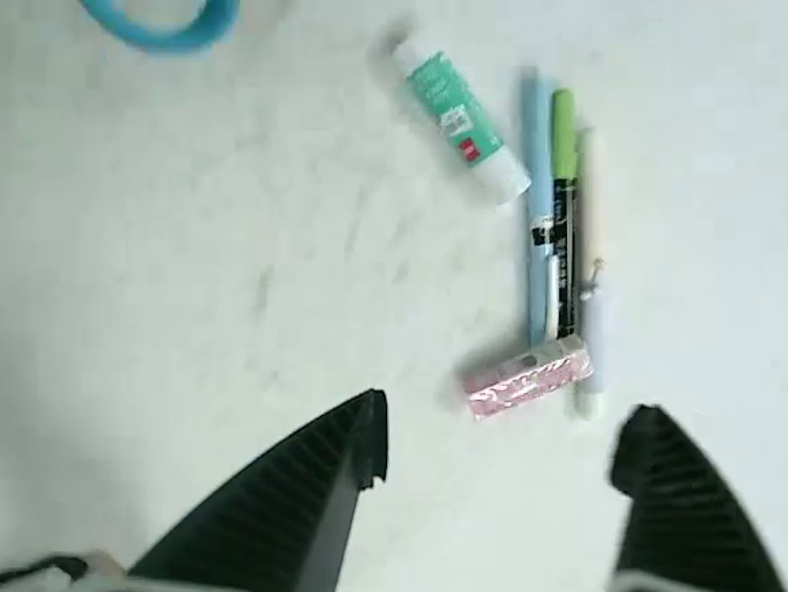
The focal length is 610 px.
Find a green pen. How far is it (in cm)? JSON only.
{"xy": [565, 157], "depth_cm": 28.8}
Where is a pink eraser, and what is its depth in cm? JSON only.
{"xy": [559, 362], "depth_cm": 28.9}
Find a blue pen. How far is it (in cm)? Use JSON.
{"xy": [537, 89], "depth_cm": 29.4}
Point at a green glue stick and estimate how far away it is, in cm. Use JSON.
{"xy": [438, 85], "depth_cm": 26.1}
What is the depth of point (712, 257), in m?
0.323
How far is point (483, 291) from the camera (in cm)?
29.3
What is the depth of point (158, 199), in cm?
25.6
